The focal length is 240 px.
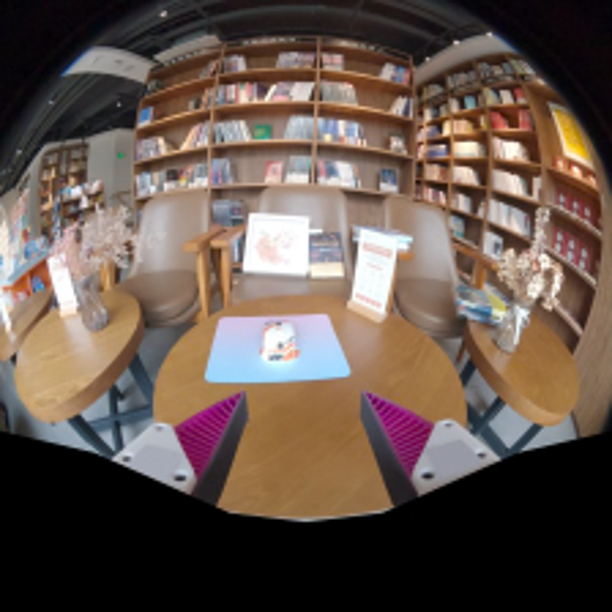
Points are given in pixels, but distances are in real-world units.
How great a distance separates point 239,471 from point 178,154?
2285 mm

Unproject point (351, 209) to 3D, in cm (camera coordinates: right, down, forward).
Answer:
(42.6, -91.4, 212.5)

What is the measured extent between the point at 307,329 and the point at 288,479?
1.107 feet

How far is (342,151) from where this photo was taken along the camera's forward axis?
5.936ft

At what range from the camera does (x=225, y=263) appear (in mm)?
928

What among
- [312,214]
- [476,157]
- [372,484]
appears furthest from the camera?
[476,157]

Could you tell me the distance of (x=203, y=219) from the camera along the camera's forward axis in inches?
41.80

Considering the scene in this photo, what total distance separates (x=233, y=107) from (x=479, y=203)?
2.745 metres

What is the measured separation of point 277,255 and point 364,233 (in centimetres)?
58.8

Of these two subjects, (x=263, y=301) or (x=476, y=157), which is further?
(x=476, y=157)

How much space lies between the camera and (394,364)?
0.445m

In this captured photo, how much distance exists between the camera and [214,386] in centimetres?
37.0

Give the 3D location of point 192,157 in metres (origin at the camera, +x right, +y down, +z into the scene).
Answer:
(-1.065, -1.386, 1.728)

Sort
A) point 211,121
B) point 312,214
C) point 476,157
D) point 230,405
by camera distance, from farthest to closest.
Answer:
point 476,157 > point 211,121 > point 312,214 > point 230,405

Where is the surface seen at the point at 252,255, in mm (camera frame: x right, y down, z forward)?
(-241, -224, 1045)

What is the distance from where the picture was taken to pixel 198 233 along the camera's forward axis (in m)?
1.068

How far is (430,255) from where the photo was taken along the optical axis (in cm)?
113.7

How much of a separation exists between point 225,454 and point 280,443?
0.230 m

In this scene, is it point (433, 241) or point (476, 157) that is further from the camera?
point (476, 157)

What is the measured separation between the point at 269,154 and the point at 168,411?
85.57 inches

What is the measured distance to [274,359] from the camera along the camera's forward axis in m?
0.428

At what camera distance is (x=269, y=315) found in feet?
1.887

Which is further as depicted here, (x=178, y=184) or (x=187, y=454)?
(x=178, y=184)
